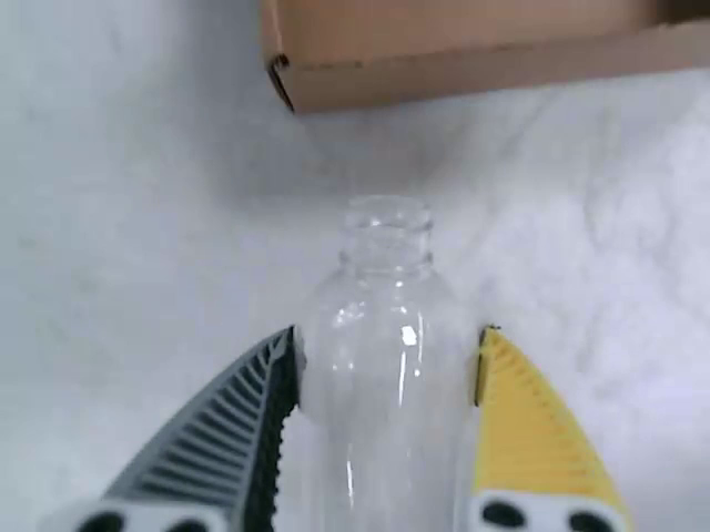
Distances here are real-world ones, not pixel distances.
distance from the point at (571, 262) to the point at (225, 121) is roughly 131 millimeters
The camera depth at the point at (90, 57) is 176 millimeters.
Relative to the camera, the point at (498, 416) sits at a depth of 98 millimeters.
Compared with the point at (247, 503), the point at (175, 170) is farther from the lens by 97 millimeters.
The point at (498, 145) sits 172 millimeters from the camera.
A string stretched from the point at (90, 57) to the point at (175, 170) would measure 49 millimeters.
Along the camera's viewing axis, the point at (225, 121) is 176 millimeters out.
